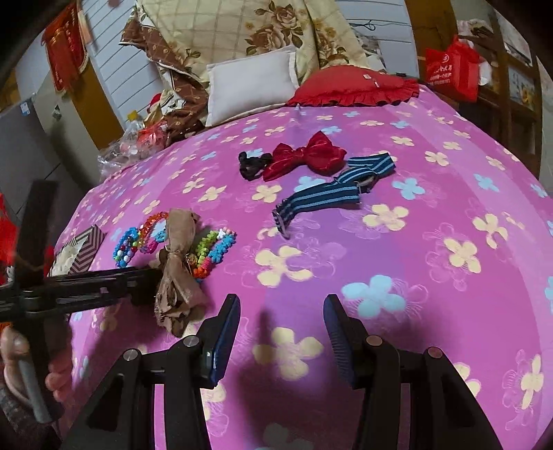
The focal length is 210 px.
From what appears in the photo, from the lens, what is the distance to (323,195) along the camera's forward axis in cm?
19.9

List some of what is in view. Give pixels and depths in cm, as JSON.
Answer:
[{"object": "leopard bow", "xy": [178, 273], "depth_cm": 16.4}]

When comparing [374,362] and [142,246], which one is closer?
[374,362]

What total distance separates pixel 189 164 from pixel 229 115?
1.542ft

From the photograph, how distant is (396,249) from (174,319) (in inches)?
7.68

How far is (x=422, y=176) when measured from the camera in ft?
0.656

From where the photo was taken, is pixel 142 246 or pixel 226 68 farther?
pixel 226 68

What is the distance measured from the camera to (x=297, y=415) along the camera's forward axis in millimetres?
99

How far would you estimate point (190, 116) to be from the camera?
727mm

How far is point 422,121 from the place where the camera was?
297 mm

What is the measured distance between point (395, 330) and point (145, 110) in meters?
1.435

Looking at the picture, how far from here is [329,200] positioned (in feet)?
0.654

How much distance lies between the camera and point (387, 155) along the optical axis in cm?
21.0

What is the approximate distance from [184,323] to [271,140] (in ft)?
1.114

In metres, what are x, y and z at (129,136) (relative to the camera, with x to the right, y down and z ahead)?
(-0.757, -0.559, 0.788)

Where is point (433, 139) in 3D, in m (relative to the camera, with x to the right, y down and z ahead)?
(0.256, -0.175, 0.248)

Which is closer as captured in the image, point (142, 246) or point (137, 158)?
point (142, 246)

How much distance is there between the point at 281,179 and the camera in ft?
0.860
